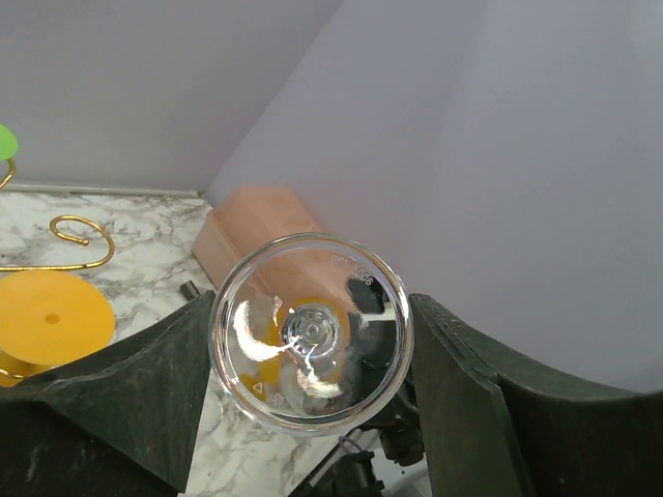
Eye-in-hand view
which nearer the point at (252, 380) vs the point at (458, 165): the point at (252, 380)
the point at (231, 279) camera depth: 5.5 inches
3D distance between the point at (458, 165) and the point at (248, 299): 30.5 inches
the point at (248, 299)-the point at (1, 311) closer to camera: the point at (248, 299)
